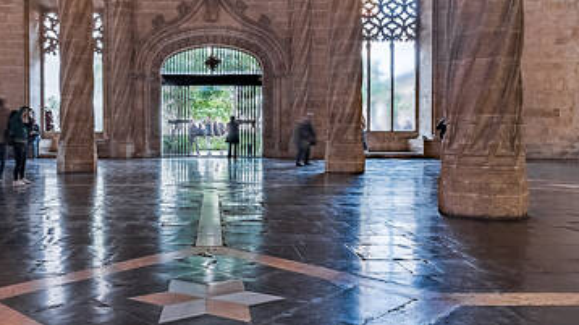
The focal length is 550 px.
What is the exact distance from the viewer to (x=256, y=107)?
676 inches

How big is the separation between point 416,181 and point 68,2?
755 centimetres

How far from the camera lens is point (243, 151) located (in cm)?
1780

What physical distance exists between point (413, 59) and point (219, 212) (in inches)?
547

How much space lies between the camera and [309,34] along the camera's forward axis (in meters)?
15.5

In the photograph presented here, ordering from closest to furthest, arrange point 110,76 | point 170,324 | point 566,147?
point 170,324 → point 110,76 → point 566,147

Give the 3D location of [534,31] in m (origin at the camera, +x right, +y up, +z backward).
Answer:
(7.60, 4.17, -17.87)

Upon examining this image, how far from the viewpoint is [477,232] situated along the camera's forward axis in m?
5.51

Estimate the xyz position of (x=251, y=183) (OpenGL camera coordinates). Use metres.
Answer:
(-0.68, -0.34, -9.37)

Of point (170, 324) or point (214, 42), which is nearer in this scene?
point (170, 324)

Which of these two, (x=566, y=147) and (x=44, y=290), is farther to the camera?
(x=566, y=147)

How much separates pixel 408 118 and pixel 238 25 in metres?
6.51

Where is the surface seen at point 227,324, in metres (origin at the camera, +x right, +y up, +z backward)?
(-0.33, -0.82, -2.90)

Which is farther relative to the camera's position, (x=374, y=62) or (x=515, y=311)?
(x=374, y=62)

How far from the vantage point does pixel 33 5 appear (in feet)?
53.3

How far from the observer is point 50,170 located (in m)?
11.2

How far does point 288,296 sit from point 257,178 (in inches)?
270

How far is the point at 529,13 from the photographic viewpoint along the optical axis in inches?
702

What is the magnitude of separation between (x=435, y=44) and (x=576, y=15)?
4.37 metres

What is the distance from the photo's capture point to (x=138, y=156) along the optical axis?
1576 centimetres

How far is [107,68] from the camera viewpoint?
15802 mm

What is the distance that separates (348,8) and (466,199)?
5455 millimetres

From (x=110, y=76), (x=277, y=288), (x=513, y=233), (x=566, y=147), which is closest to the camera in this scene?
(x=277, y=288)
